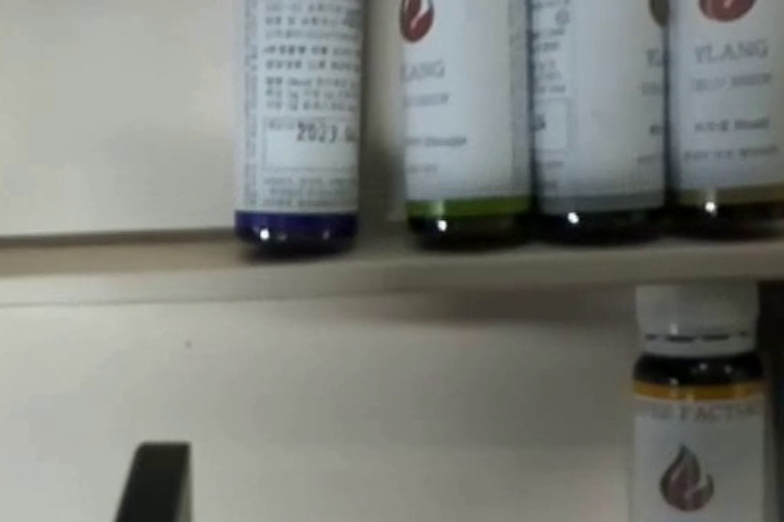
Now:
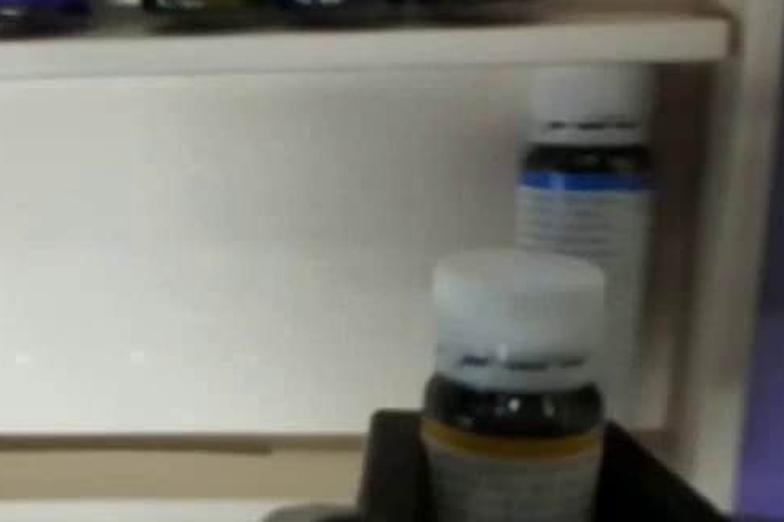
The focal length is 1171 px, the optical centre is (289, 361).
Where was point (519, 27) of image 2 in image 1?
[781, 243]
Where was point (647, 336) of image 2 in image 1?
out of view
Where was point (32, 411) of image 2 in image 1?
out of view
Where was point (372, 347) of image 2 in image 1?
out of view
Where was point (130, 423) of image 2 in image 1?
out of view
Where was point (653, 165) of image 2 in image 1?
out of view
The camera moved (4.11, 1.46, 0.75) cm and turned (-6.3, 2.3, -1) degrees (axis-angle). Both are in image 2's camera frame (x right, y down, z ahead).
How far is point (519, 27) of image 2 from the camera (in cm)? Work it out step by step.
In image 1: (781, 243)
Lens distortion: small
Corrected for the turn = (781, 243) rotated by (6.3, -2.3, 1) degrees = (737, 122)
Disparity in x = 737 − 519 = 218 px
Pixels from centre = 737 − 289 = 448 px
Depth = (focal length × move right − pixels from centre × move ahead) ÷ disparity = (1171 × 4.11 − 448 × 0.75) ÷ 218 = (4812.81 − 336) ÷ 218 = 4476.81 ÷ 218 = 20.5 cm
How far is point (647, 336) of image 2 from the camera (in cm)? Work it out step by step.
In image 1: out of view, so can't triangulate
Depth ≈ 22.4 cm
